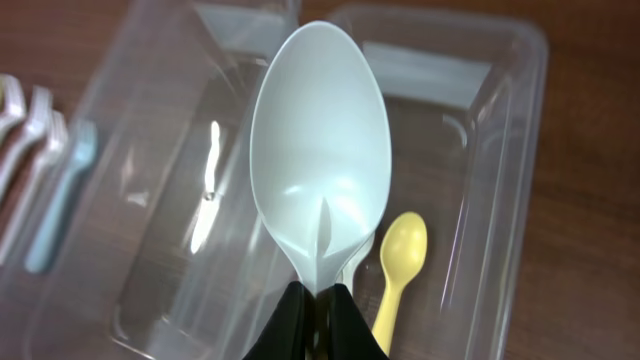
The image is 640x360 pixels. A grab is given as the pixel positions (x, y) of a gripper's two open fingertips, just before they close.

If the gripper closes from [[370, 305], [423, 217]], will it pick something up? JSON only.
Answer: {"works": false, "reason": "slips"}

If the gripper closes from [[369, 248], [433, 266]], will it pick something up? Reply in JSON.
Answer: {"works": true}

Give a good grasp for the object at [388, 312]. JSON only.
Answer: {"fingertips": [[361, 258], [441, 270]]}

